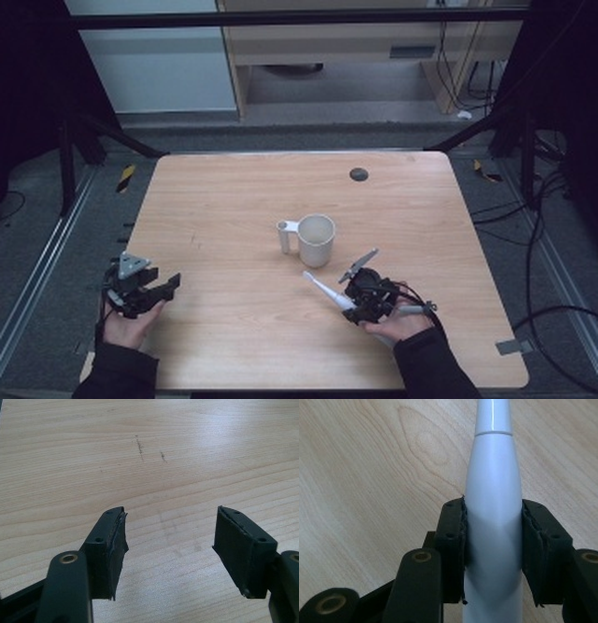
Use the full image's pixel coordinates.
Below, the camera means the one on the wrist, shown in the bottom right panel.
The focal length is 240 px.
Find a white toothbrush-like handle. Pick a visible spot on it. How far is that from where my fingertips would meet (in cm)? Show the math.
Where the fingertips would meet: at (490, 517), depth ≈ 11.2 cm
White toothbrush-like handle: at (493, 475), depth ≈ 9.0 cm
Ahead = object depth - fingertip depth = 9.0 - 11.2 = -2.2 cm
Right of the fingertips ≈ -0.1 cm
Down from the fingertips ≈ -1.7 cm
Distance = sqrt(ahead^2 + right^2 + down^2) = sqrt((-2.2)^2 + (-0.1)^2 + (-1.7)^2) = 2.8 cm
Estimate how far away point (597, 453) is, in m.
0.13
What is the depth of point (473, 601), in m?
0.09
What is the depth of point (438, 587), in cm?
5.8
